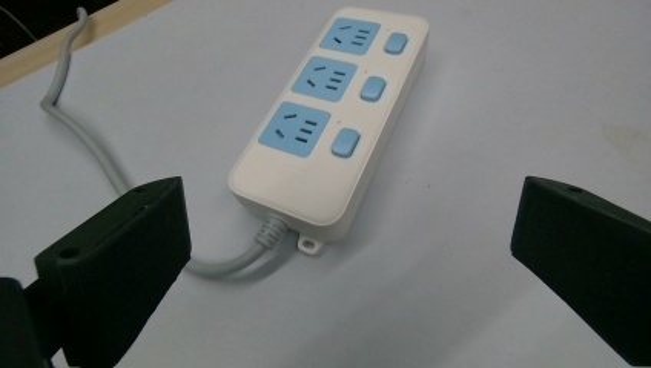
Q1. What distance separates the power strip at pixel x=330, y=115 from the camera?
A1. Maybe 198 mm.

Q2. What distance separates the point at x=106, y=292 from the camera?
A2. Maybe 61 mm.

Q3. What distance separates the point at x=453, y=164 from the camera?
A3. Maybe 204 mm.

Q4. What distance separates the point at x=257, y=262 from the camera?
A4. Maybe 192 mm.

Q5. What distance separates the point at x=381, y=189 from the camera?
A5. Maybe 203 mm.

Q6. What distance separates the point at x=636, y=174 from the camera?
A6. Maybe 186 mm.

